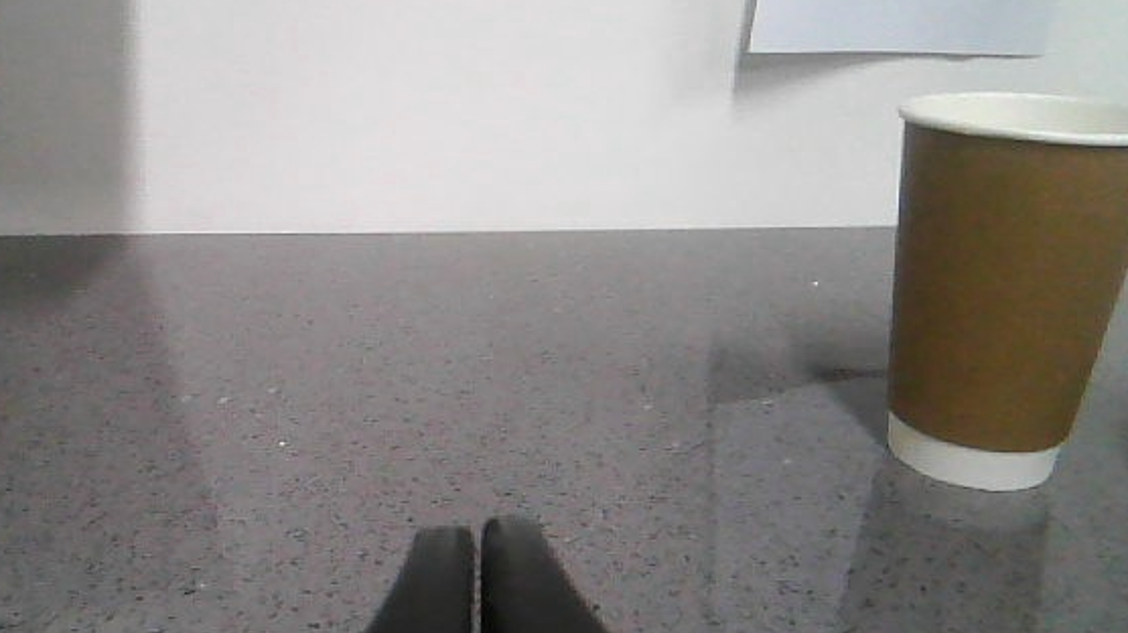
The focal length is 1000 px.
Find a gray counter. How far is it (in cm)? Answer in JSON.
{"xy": [354, 402], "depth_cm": 40.6}
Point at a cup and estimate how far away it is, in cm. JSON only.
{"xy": [1011, 289], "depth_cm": 33.1}
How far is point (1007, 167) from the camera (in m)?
0.318
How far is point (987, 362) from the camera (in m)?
0.345
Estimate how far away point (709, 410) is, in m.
0.407
